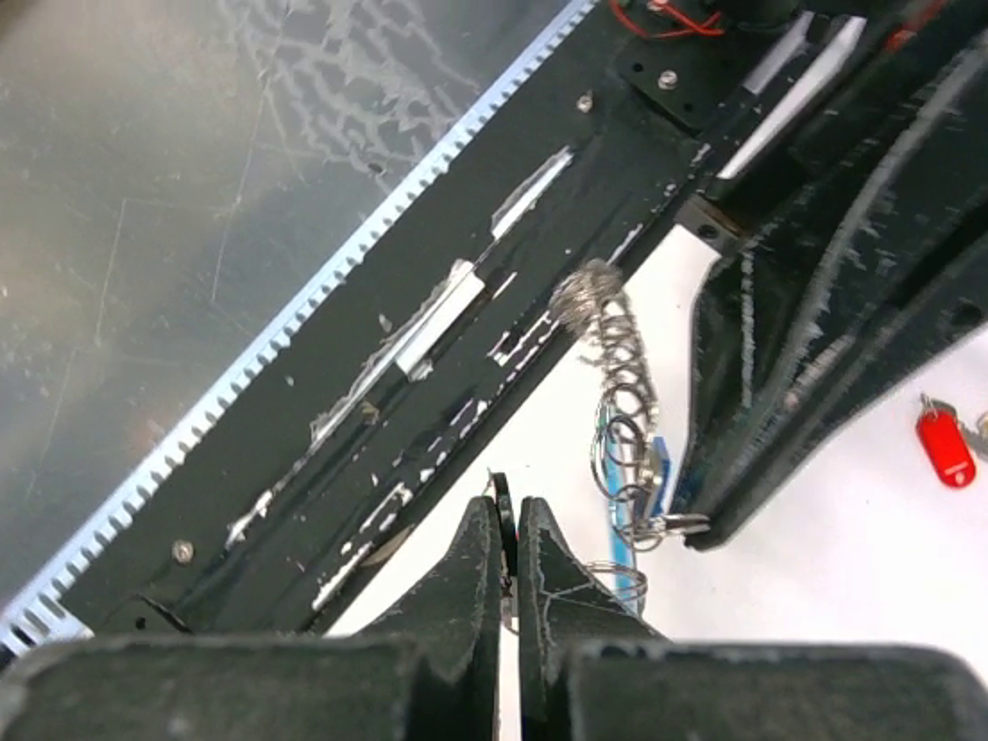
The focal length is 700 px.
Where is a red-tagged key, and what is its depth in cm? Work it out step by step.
Position in the image: (938, 428)
Opposite edges: (925, 398), (962, 487)
Size in the image = √((962 − 925)² + (487 − 398)²) = 96 px
Real size ≈ 5.7 cm
Depth = focal length × real size ÷ size in the image = 700 × 5.7 ÷ 96 = 41.6 cm
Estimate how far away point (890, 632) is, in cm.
39.7
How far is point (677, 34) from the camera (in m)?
0.432
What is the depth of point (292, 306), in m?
0.404
